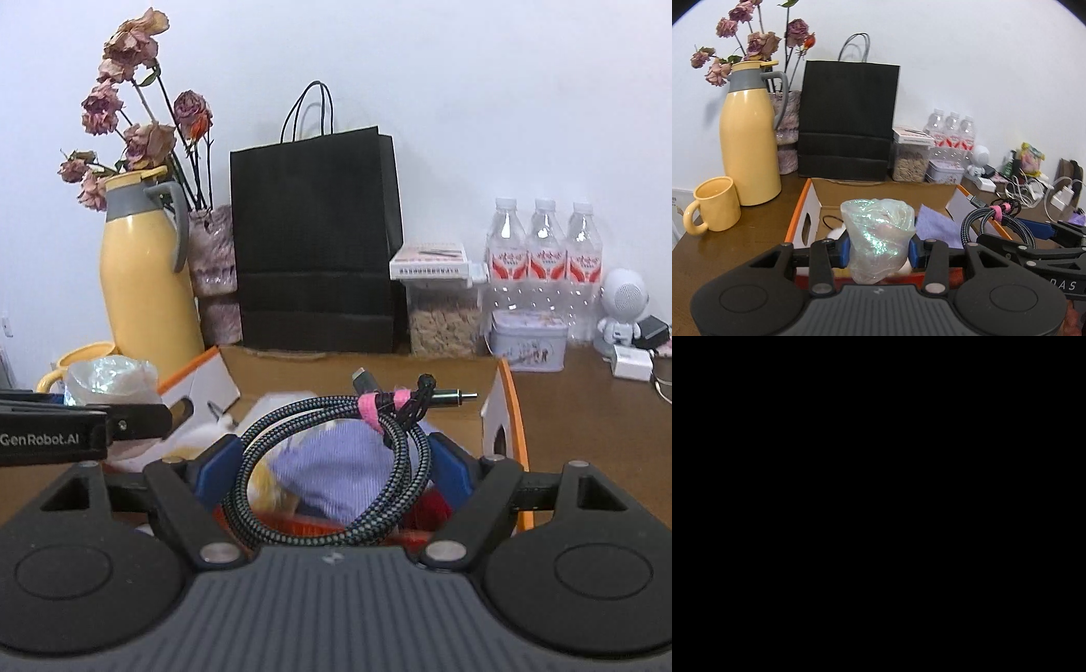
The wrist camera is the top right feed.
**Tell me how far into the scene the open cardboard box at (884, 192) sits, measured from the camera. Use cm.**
40.1cm from the camera.

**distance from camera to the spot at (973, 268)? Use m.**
It's about 0.070m away.

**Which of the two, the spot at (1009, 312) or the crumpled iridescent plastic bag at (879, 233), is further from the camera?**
Probably the crumpled iridescent plastic bag at (879, 233).

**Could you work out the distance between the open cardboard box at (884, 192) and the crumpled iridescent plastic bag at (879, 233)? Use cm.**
About 28.3cm apart.

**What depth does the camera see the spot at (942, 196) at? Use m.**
I'd estimate 0.427m.

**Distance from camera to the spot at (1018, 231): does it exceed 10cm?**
yes

